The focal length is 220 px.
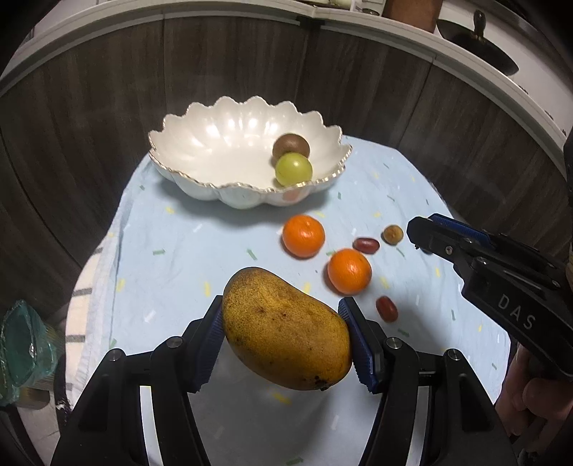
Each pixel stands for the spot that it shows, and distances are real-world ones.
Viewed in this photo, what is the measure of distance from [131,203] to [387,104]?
1.961 feet

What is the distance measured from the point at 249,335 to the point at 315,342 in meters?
0.029

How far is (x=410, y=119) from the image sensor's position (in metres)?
0.419

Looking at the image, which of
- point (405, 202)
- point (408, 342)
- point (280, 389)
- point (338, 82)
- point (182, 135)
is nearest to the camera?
point (280, 389)

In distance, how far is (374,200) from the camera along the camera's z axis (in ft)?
1.059

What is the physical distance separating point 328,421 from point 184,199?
0.293 metres

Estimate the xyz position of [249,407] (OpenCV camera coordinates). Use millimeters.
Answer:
(-27, 131, 140)

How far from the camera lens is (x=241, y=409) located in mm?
137

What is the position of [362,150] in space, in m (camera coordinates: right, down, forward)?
(0.171, -0.203, 0.425)

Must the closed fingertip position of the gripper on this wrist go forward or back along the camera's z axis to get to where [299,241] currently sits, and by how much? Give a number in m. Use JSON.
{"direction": "forward", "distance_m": 0.090}

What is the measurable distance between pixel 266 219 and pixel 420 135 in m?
0.463

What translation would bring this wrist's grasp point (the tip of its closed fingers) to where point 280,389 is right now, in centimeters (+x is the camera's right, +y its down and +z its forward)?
(-0.2, 8.5, 2.2)

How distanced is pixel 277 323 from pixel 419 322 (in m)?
0.203

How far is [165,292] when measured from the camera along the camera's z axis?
7.35 inches

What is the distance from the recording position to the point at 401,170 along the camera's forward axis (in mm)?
401

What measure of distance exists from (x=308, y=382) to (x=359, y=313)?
40 mm

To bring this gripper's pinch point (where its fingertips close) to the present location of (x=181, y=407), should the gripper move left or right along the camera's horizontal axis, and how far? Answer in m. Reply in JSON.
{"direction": "left", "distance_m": 0.029}

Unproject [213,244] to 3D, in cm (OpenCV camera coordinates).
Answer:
(-7.6, 0.0, 23.0)

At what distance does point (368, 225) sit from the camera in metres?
0.287

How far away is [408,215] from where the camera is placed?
0.315 metres

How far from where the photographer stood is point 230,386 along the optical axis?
0.488ft

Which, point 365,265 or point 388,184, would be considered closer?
point 365,265

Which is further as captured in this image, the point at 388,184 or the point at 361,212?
the point at 388,184

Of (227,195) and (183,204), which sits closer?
(227,195)

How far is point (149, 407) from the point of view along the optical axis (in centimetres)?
11.9

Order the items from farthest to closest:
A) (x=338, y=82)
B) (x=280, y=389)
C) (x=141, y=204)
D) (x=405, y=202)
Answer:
(x=338, y=82), (x=405, y=202), (x=141, y=204), (x=280, y=389)

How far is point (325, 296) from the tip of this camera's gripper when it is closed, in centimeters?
9.6
